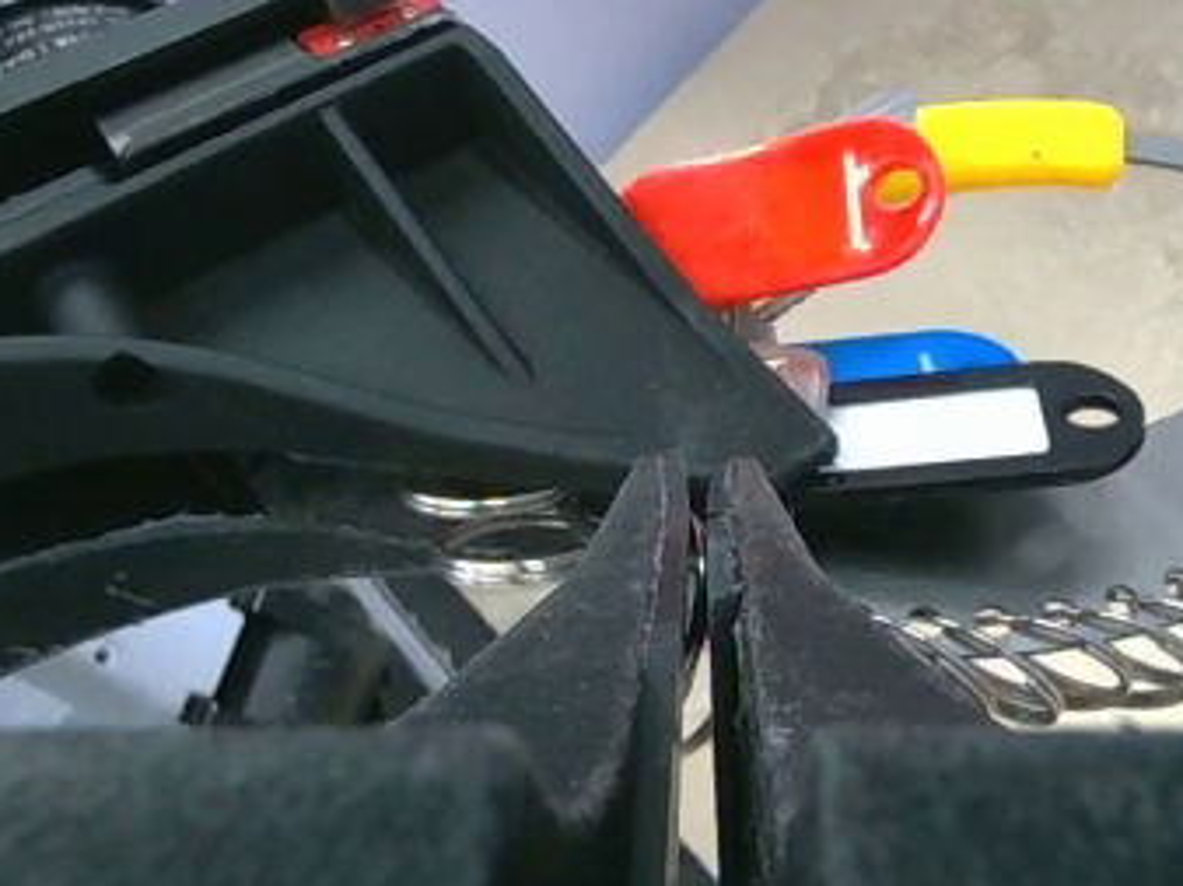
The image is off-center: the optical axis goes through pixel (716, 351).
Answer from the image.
Question: Report x, y, z in meters for the red key, relative to the camera, with axes x forward, y left, z up.
Answer: [0.174, -0.013, 0.018]

